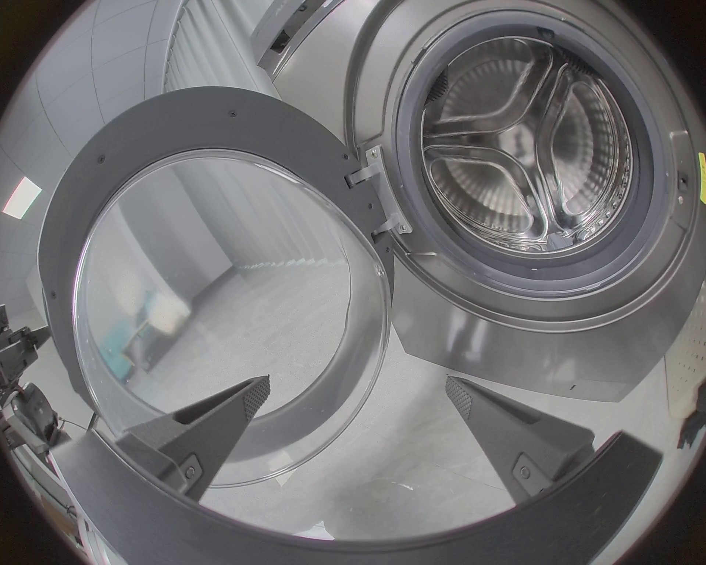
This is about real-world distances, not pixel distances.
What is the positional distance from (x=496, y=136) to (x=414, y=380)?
635 millimetres

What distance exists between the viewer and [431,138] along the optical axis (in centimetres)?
38.0

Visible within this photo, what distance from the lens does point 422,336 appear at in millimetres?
422

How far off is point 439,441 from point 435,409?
77 millimetres

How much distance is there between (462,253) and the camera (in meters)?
0.235

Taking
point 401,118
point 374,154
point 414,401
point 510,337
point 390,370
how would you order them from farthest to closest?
point 390,370, point 414,401, point 510,337, point 374,154, point 401,118

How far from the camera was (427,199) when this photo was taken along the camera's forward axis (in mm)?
225

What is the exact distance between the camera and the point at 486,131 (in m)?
0.298

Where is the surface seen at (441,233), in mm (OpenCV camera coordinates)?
(116, -65, 235)

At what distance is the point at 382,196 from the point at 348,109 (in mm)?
124

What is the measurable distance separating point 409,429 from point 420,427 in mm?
27

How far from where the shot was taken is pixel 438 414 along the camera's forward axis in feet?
1.234

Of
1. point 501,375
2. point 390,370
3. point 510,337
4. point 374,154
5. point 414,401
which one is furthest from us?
point 390,370

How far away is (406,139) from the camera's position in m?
0.178

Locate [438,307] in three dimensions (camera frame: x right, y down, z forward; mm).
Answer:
(152, 44, 324)

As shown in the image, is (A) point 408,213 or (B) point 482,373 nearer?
(A) point 408,213

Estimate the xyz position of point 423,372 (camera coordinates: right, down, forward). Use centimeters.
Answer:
(19.5, 25.0, 48.8)

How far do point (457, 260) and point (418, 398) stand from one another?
1.261ft

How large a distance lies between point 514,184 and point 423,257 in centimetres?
33.4

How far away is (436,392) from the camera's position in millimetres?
424

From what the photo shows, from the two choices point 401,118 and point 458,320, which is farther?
point 458,320

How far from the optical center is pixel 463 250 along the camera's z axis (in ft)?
0.776

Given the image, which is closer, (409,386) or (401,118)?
(401,118)
